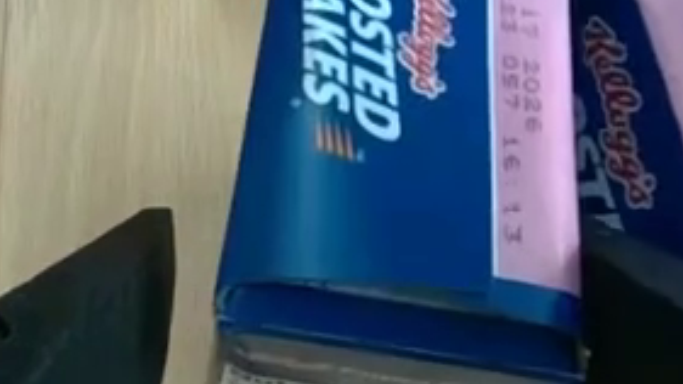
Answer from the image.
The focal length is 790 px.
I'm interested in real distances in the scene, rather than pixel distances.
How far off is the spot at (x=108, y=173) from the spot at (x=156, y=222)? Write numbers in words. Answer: twelve centimetres
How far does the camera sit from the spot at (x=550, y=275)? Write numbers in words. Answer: nine centimetres
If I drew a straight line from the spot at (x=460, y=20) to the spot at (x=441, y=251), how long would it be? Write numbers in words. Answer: three centimetres
